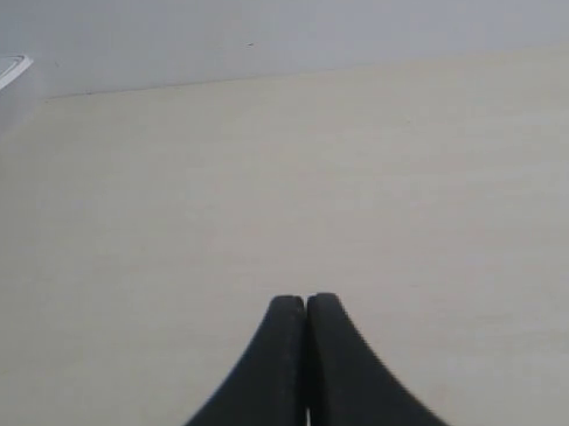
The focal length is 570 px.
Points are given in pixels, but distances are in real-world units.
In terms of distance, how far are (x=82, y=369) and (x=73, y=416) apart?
33 mm

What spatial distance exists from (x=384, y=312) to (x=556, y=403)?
0.108 m

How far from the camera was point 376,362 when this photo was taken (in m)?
0.088

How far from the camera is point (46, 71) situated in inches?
29.30

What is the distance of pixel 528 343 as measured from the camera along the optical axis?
0.338 metres

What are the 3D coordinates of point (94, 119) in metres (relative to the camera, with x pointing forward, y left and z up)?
(0.672, 0.222, 0.109)

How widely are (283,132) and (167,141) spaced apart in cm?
12.3

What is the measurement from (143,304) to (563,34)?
0.566 meters

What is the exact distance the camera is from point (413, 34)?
67.5 centimetres

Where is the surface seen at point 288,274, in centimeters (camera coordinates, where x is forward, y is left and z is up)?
(41.4, -0.3, -4.4)

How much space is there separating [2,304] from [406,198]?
12.36 inches

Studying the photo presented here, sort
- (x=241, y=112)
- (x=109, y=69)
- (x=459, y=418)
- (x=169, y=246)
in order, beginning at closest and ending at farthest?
1. (x=459, y=418)
2. (x=169, y=246)
3. (x=241, y=112)
4. (x=109, y=69)

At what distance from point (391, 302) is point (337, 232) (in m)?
0.084

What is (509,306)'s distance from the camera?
361 millimetres

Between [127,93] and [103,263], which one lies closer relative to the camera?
[103,263]

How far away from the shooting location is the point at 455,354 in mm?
338

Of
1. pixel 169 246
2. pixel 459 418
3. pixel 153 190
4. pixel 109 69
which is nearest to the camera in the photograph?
pixel 459 418

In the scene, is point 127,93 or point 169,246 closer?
point 169,246

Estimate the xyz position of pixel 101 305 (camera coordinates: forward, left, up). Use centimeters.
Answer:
(41.4, 12.9, -6.4)

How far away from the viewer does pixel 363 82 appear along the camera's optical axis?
2.163ft

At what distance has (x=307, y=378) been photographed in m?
0.105

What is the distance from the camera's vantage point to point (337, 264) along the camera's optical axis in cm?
41.5
